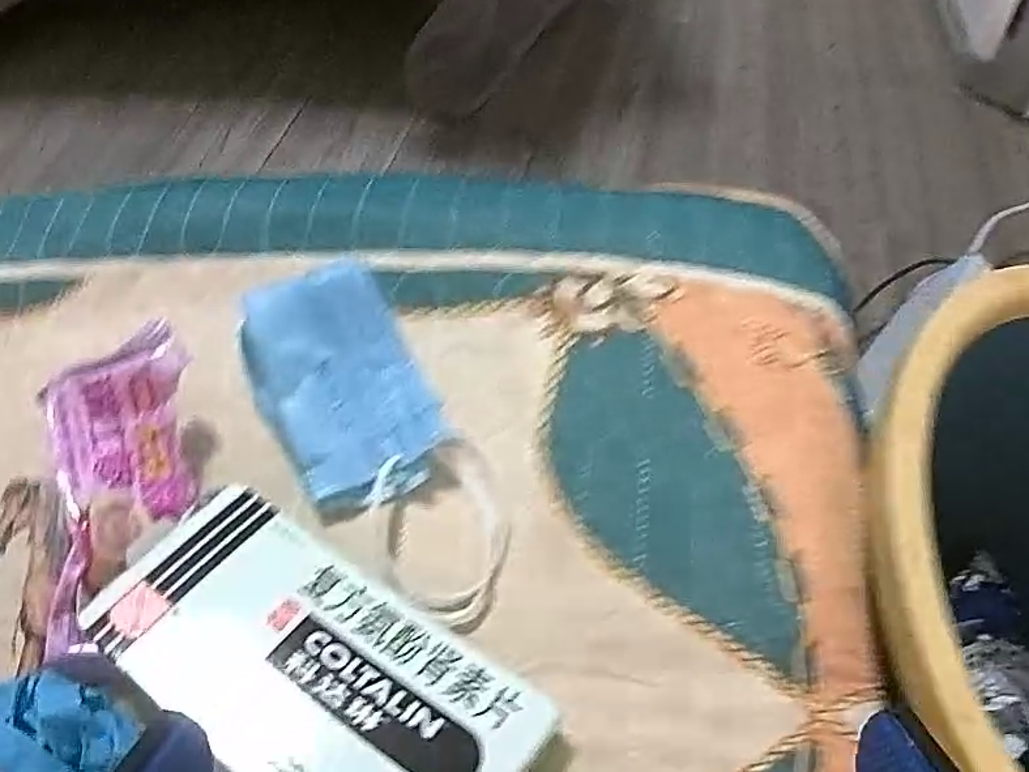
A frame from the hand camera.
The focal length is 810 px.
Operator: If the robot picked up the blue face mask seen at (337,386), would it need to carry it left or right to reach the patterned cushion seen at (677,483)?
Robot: right
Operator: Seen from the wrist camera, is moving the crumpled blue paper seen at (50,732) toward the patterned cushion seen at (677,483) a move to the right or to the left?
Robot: right
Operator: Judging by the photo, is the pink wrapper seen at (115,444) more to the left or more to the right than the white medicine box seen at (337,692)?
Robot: left
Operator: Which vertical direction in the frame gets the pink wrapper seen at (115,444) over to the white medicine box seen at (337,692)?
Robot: down
